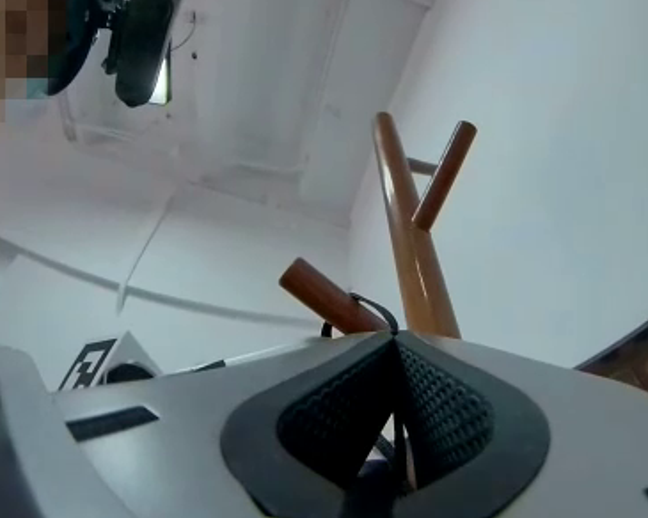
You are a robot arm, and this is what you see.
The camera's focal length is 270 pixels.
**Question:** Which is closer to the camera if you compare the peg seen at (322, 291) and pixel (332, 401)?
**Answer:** Comparing how far the peg seen at (322, 291) and pixel (332, 401) are from the camera, the nearer is pixel (332, 401).

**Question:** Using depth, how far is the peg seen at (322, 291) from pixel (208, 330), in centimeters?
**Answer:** The distance of the peg seen at (322, 291) from pixel (208, 330) is about 173.4 cm.

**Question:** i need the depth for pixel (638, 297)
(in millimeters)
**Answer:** In camera coordinates, pixel (638, 297) has a depth of 206 mm.

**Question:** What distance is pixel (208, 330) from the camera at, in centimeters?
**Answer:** Pixel (208, 330) lies at roughly 167.0 cm from the camera.

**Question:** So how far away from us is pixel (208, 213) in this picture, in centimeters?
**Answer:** Looking through the camera, pixel (208, 213) is about 219.3 cm away.

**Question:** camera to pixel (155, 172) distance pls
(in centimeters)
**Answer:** Pixel (155, 172) has a depth from the camera of 233.8 cm.

